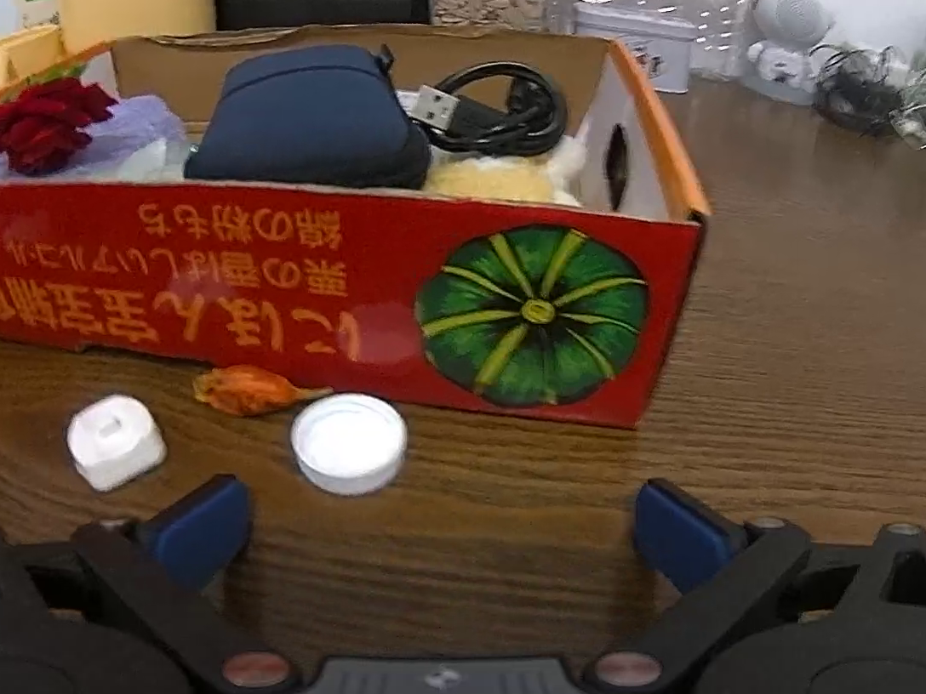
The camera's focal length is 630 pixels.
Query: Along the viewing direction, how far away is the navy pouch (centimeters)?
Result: 17.8 centimetres
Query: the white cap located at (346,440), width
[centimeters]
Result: 3.0 centimetres
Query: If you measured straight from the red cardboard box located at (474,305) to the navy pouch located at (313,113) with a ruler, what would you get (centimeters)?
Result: 7.7 centimetres
